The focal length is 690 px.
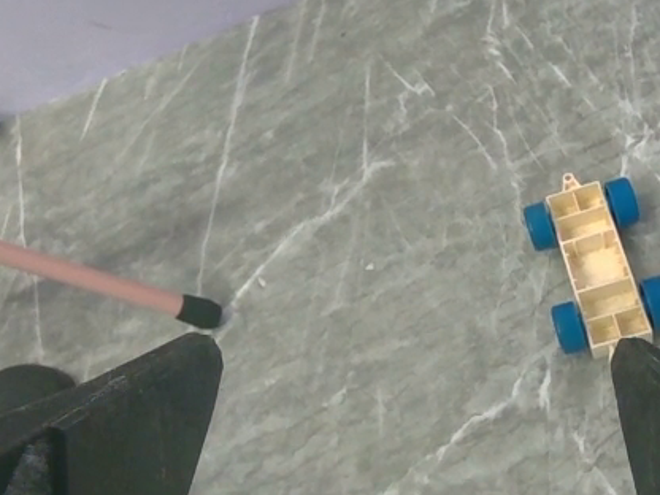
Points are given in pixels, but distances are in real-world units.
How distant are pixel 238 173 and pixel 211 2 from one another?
0.544 ft

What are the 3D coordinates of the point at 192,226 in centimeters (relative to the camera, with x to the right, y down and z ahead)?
(-9.7, -1.5, 52.4)

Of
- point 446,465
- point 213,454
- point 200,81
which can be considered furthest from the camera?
point 200,81

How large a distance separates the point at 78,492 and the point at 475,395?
303mm

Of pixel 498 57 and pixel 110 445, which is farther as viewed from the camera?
pixel 498 57

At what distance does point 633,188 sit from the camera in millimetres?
389

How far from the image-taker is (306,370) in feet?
1.40

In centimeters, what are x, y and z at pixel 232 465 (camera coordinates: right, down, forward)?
(-5.6, 13.0, 42.0)

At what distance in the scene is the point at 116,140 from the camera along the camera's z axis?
0.60 meters

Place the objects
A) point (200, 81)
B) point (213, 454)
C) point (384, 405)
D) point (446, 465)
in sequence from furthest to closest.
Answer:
1. point (200, 81)
2. point (213, 454)
3. point (384, 405)
4. point (446, 465)

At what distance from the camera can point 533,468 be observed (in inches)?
13.54

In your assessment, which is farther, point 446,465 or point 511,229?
point 511,229

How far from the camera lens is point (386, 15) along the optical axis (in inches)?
21.30

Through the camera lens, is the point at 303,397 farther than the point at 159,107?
No

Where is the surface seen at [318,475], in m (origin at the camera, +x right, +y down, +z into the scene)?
(-0.006, 0.130, 0.394)

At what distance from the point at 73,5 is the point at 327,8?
0.20m

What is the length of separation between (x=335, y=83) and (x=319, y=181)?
8.7 cm

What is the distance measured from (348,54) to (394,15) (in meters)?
0.05

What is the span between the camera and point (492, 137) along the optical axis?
0.45m

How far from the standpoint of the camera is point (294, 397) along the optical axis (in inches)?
16.67

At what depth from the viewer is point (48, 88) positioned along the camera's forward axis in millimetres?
660

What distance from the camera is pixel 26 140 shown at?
0.65 meters

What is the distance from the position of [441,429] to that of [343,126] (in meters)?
0.24
